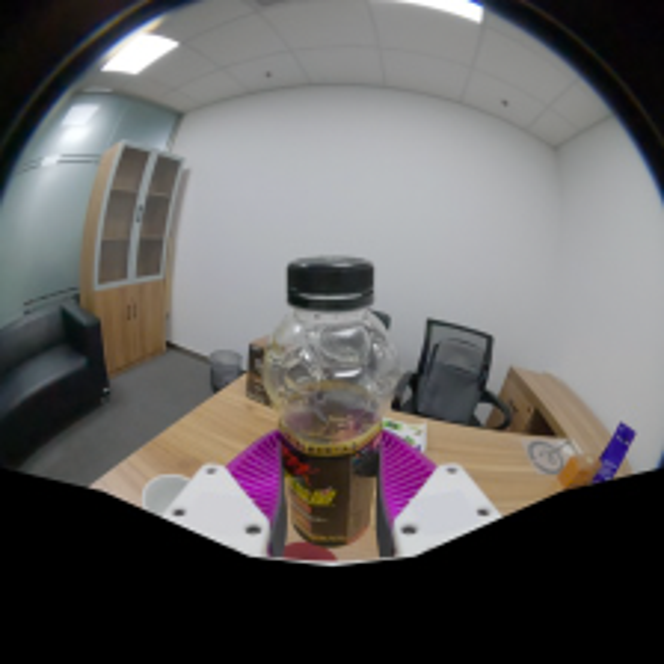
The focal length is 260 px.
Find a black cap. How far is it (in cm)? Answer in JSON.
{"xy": [330, 283], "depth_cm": 9.1}
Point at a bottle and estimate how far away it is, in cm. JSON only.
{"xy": [330, 401], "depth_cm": 9.2}
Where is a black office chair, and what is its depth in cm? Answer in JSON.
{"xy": [449, 372], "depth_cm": 117.3}
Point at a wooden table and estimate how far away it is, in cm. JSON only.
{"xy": [203, 434], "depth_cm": 44.9}
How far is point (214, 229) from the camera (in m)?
1.853
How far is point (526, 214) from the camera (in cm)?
126.9
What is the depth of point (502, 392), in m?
1.299
